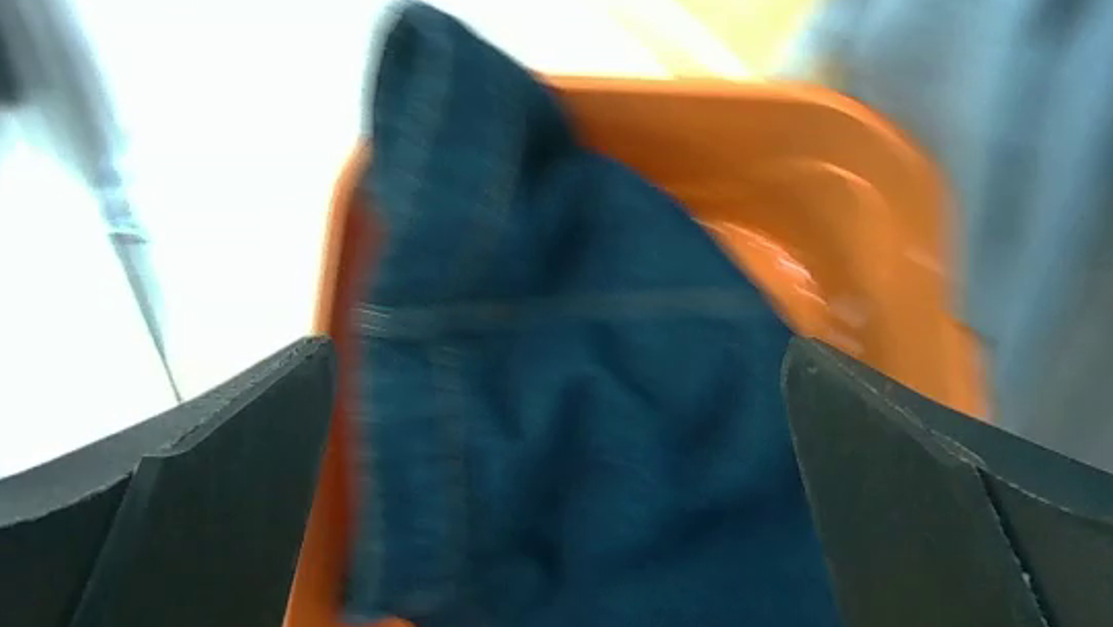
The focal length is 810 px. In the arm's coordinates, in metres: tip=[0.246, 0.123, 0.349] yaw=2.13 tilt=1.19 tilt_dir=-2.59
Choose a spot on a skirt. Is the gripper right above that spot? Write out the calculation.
Skirt: pixel (580, 471)
Where the gripper would land: (557, 450)
Gap right in the image ≈ 0.010 m
Gap up in the image ≈ -0.009 m
Image right, in the arm's axes = (cos(yaw), sin(yaw)) = (cos(2.13), sin(2.13)) = (-0.531, 0.848)
Image up, in the arm's axes = (-sin(yaw), cos(yaw)) = (-0.848, -0.531)
Move = gap right × image right + gap up × image up = 0.010 × (-0.531, 0.848) + (-0.009) × (-0.848, -0.531) = (0.002, 0.013) m
Target = tip + move = (0.246, 0.123) + (0.002, 0.013) = (0.248, 0.136) m
Distance to move = √(0.002² + 0.013²) = 0.013 m
Lined up (within 0.02 m)? 0.013 < 0.02, so yes
